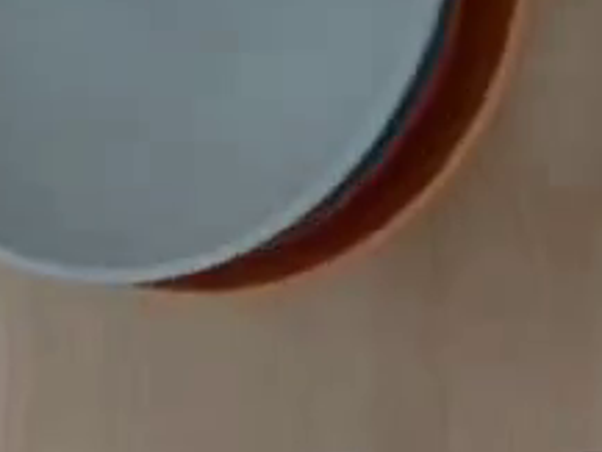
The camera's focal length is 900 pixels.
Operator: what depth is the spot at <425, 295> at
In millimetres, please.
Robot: Around 296mm.
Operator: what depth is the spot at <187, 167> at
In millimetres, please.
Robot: Around 214mm.
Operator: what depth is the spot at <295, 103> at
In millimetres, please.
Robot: Around 210mm.
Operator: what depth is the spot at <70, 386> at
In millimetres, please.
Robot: Around 328mm.
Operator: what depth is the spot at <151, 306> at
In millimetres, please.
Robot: Around 320mm.
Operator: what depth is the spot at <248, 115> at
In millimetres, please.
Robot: Around 214mm.
